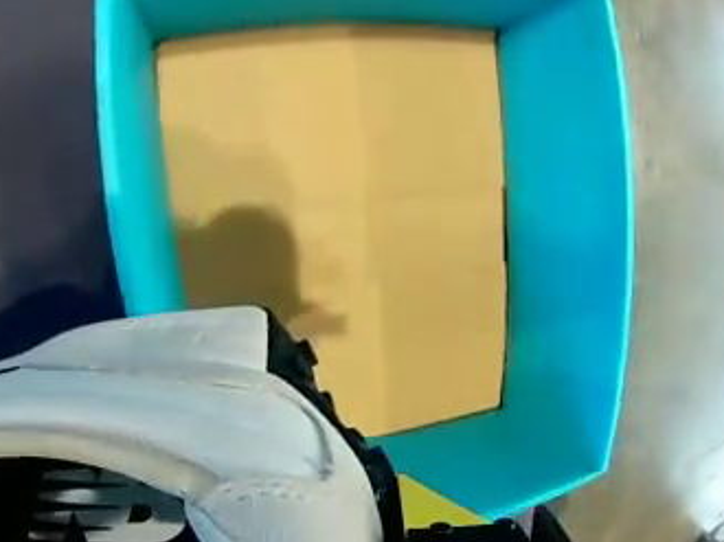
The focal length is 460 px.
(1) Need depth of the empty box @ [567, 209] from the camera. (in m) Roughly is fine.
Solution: I'd estimate 0.31 metres.
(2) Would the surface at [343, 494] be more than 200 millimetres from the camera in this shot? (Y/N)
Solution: N
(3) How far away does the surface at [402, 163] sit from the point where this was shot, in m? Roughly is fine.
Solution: Looks like 0.36 metres.
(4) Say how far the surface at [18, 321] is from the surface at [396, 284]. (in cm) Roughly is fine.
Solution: Around 32 centimetres.
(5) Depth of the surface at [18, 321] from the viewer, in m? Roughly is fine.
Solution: About 0.30 metres.
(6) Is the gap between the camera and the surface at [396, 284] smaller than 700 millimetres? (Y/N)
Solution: Y
